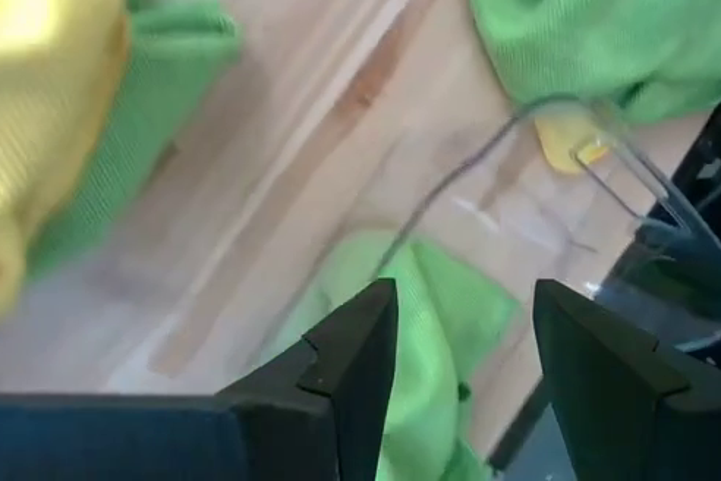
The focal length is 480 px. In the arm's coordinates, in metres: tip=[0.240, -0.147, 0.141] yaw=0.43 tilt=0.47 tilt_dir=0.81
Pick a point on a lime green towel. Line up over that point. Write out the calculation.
Lime green towel: pixel (185, 34)
Going straight down, the gripper lands at: (321, 210)
Offset right in the image ≈ -0.057 m
Offset up in the image ≈ 0.080 m
Image right, in the arm's axes = (cos(yaw), sin(yaw)) = (cos(0.43), sin(0.43)) = (0.909, 0.417)
Image up, in the arm's axes = (-sin(yaw), cos(yaw)) = (-0.417, 0.909)
Move = offset right * image right + offset up * image up = -0.057 * (0.909, 0.417) + 0.080 * (-0.417, 0.909) = (-0.085, 0.049) m
Target = tip + move = (0.240, -0.147) + (-0.085, 0.049) = (0.155, -0.098) m
Distance to move = sqrt((-0.085)^2 + 0.049^2) = 0.098 m
Lined up before the move (within 0.02 m)? 0.098 >= 0.02, so no
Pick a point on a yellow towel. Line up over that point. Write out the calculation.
Yellow towel: pixel (41, 47)
Going straight down, the gripper lands at: (321, 210)
Offset right in the image ≈ -0.090 m
Offset up in the image ≈ 0.061 m
Image right, in the arm's axes = (cos(yaw), sin(yaw)) = (cos(0.43), sin(0.43)) = (0.909, 0.417)
Image up, in the arm's axes = (-sin(yaw), cos(yaw)) = (-0.417, 0.909)
Move = offset right * image right + offset up * image up = -0.090 * (0.909, 0.417) + 0.061 * (-0.417, 0.909) = (-0.107, 0.018) m
Target = tip + move = (0.240, -0.147) + (-0.107, 0.018) = (0.133, -0.129) m
Distance to move = sqrt((-0.107)^2 + 0.018^2) = 0.109 m
Lined up before the move (within 0.02 m)? 0.109 >= 0.02, so no
